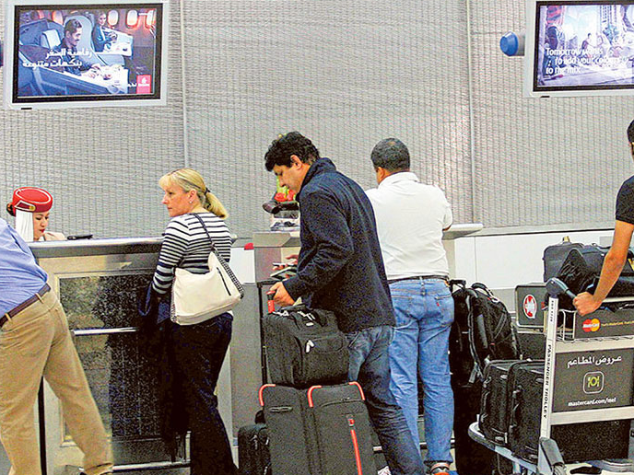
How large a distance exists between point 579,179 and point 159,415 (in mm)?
7138

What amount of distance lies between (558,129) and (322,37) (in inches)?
77.3

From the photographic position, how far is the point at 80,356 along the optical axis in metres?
15.8

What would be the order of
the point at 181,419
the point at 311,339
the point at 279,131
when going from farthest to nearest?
the point at 279,131, the point at 181,419, the point at 311,339

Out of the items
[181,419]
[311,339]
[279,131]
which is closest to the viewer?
[311,339]

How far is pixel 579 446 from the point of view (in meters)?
14.3

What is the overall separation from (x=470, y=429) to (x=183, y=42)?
6234 mm

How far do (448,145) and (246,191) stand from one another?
4.98 feet

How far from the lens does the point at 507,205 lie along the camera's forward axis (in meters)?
22.2

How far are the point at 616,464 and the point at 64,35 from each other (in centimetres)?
341

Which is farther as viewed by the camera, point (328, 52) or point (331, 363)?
point (328, 52)

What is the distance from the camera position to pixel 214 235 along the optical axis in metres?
15.4

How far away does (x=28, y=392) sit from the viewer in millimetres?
14426

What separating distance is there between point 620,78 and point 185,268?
9.89ft

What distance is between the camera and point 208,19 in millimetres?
21034

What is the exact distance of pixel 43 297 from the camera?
1456 cm

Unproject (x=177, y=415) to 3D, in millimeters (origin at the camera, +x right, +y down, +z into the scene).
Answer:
(-650, 830, 15848)

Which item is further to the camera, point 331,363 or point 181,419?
point 181,419

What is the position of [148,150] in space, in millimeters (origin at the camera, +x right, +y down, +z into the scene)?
(-1035, -536, 20937)

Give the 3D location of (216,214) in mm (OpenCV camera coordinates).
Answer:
(-469, -105, 15822)

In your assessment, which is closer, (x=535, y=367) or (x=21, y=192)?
(x=535, y=367)

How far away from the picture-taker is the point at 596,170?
896 inches

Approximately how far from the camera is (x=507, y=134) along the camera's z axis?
22.2m
